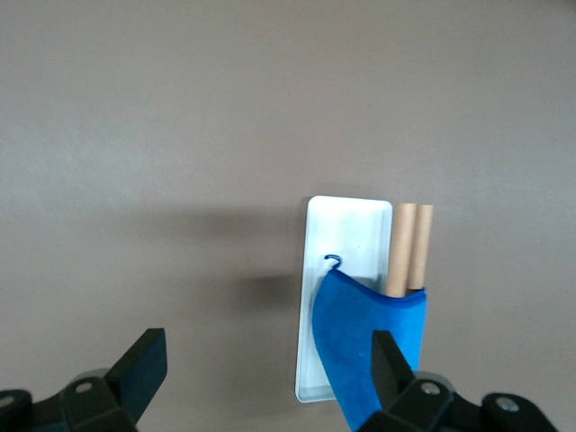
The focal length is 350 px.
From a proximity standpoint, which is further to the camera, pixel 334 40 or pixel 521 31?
pixel 521 31

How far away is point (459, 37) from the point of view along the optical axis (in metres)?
0.456

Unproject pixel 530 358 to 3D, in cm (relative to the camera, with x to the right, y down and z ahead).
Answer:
(36.5, 21.1, 52.6)

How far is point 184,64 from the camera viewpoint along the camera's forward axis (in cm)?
35.4

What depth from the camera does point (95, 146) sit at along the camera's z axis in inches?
13.10

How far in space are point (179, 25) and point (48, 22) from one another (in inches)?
4.53

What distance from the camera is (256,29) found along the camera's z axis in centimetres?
37.4

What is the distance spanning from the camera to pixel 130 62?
0.338m

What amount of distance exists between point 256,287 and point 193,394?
0.132 metres

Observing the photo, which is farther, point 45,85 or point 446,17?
point 446,17

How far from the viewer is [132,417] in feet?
0.398

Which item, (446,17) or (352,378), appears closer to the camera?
(352,378)

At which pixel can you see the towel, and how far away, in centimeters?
(351, 337), 32.3 centimeters

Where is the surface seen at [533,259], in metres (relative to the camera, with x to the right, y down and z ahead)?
(0.362, 0.059, 0.516)

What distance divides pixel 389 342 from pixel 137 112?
0.320m

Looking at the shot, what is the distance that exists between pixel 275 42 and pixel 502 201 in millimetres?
376

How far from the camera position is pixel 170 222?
0.357 metres

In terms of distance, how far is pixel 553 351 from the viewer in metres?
0.540
